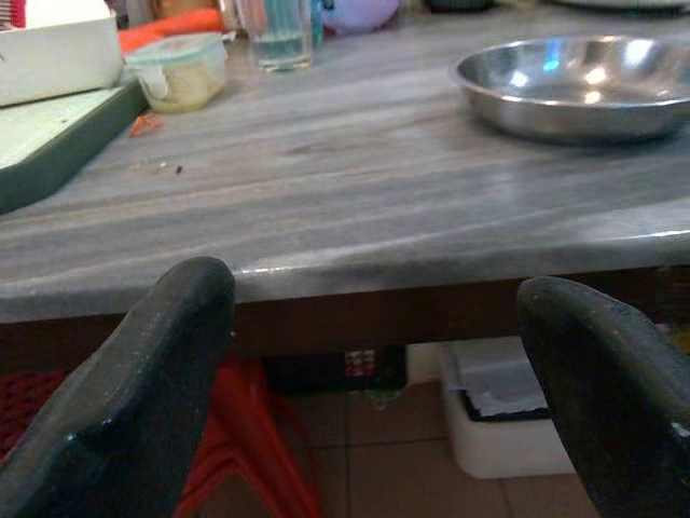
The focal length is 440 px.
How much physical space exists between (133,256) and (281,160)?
0.348 ft

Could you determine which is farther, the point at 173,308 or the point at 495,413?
the point at 495,413

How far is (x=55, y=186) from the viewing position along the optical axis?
0.27 m

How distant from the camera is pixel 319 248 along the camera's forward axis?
0.19 metres

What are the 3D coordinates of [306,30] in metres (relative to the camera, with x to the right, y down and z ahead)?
(-0.043, -0.227, 0.433)

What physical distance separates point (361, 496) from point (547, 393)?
824 millimetres

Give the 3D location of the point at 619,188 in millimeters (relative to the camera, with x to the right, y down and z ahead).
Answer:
(124, -32, 200)

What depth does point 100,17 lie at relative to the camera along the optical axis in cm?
34.5

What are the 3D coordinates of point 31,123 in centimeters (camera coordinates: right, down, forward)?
(-22.7, -9.6, 31.0)

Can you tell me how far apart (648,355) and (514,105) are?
190 mm

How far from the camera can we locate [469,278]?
177 millimetres

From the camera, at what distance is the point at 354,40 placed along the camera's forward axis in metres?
0.53

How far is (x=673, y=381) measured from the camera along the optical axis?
2.37 inches

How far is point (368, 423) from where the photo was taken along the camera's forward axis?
90.4 cm

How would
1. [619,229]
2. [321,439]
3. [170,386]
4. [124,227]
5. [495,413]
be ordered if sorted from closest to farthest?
[170,386]
[619,229]
[124,227]
[495,413]
[321,439]

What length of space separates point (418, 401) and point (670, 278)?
81.0 centimetres

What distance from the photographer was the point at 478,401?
25.20 inches

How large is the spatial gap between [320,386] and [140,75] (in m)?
0.77

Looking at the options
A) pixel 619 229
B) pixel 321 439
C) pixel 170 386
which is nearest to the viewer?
pixel 170 386

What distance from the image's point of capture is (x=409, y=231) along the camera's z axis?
0.19m

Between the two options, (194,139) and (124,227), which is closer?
(124,227)

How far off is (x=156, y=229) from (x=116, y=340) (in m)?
0.16

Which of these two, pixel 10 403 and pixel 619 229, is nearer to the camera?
pixel 619 229
